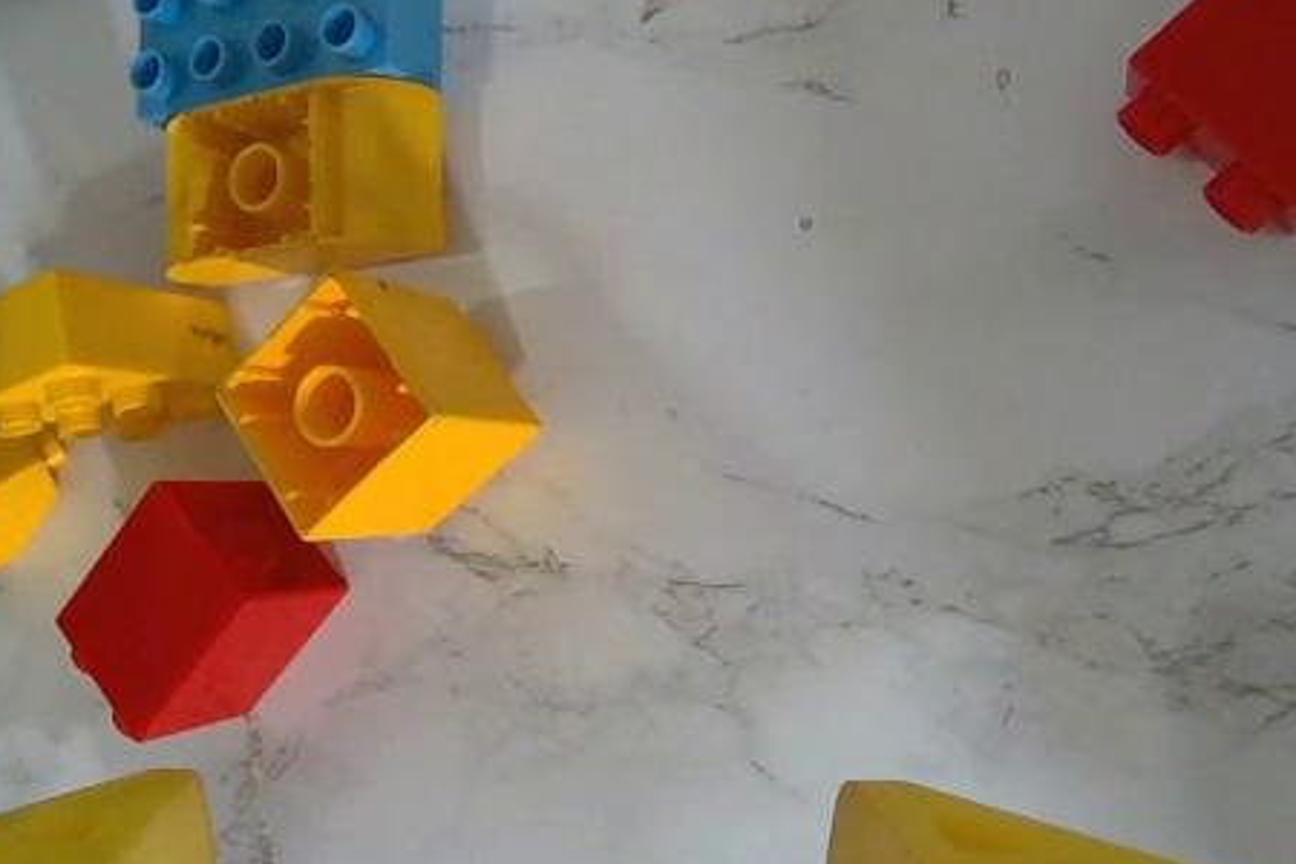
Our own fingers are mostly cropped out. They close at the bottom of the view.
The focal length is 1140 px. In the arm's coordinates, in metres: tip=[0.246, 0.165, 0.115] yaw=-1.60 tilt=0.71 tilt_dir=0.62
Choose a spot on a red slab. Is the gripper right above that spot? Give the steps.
Red slab: pixel (1294, 27)
Where the gripper would land: (820, 688)
Offset right in the picture ≈ 0.068 m
Offset up in the picture ≈ 0.091 m
Picture right, in the arm's axes = (cos(yaw), sin(yaw)) = (cos(-1.60), sin(-1.60)) = (-0.029, -1.000)
Picture up, in the arm's axes = (-sin(yaw), cos(yaw)) = (1.000, -0.029)
Move = offset right × picture right + offset up × picture up = 0.068 × (-0.029, -1.000) + 0.091 × (1.000, -0.029) = (0.089, -0.071) m
New position = tip + move = (0.246, 0.165) + (0.089, -0.071) = (0.335, 0.094) m
Distance to move = √(0.089² + (-0.071)²) = 0.114 m
Lined up (within 0.02 m)? 0.114 ≥ 0.02, so no
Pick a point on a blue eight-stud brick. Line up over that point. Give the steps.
Blue eight-stud brick: pixel (289, 1)
Where the gripper would land: (820, 688)
Offset right in the picture ≈ -0.093 m
Offset up in the picture ≈ 0.127 m
Picture right, in the arm's axes = (cos(yaw), sin(yaw)) = (cos(-1.60), sin(-1.60)) = (-0.029, -1.000)
Picture up, in the arm's axes = (-sin(yaw), cos(yaw)) = (1.000, -0.029)
Move = offset right × picture right + offset up × picture up = -0.093 × (-0.029, -1.000) + 0.127 × (1.000, -0.029) = (0.130, 0.089) m
New position = tip + move = (0.246, 0.165) + (0.130, 0.089) = (0.376, 0.254) m
Distance to move = √(0.130² + 0.089²) = 0.158 m
Lined up before the move (within 0.02 m)? 0.158 ≥ 0.02, so no
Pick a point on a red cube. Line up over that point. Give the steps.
Red cube: pixel (203, 606)
Where the gripper would land: (820, 688)
Offset right in the picture ≈ -0.101 m
Offset up in the picture ≈ 0.011 m
Picture right, in the arm's axes = (cos(yaw), sin(yaw)) = (cos(-1.60), sin(-1.60)) = (-0.029, -1.000)
Picture up, in the arm's axes = (-sin(yaw), cos(yaw)) = (1.000, -0.029)
Move = offset right × picture right + offset up × picture up = -0.101 × (-0.029, -1.000) + 0.011 × (1.000, -0.029) = (0.014, 0.101) m
New position = tip + move = (0.246, 0.165) + (0.014, 0.101) = (0.260, 0.266) m
Distance to move = √(0.014² + 0.101²) = 0.102 m
Lined up before the move (within 0.02 m)? 0.102 ≥ 0.02, so no
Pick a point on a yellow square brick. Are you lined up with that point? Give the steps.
Yellow square brick: pixel (300, 174)
Where the gripper would land: (820, 688)
Offset right in the picture ≈ -0.091 m
Offset up in the picture ≈ 0.092 m
Picture right, in the arm's axes = (cos(yaw), sin(yaw)) = (cos(-1.60), sin(-1.60)) = (-0.029, -1.000)
Picture up, in the arm's axes = (-sin(yaw), cos(yaw)) = (1.000, -0.029)
Move = offset right × picture right + offset up × picture up = -0.091 × (-0.029, -1.000) + 0.092 × (1.000, -0.029) = (0.095, 0.088) m
New position = tip + move = (0.246, 0.165) + (0.095, 0.088) = (0.341, 0.253) m
Distance to move = √(0.095² + 0.088²) = 0.129 m
Lined up (within 0.02 m)? 0.129 ≥ 0.02, so no
